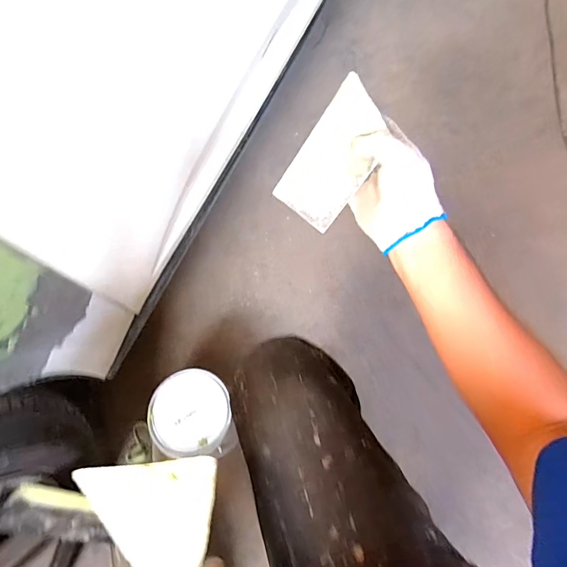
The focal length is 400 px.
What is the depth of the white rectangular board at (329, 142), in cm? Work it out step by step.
Edge pixels: (371, 99), (297, 214)
Real size: about 14.6 cm
Size in the image = sqrt((371 - 297)^2 + (214 - 99)^2) = 137 px
Distance from the camera = focal length * real size / size in the image = 400 * 14.6 / 137 = 42.6 cm
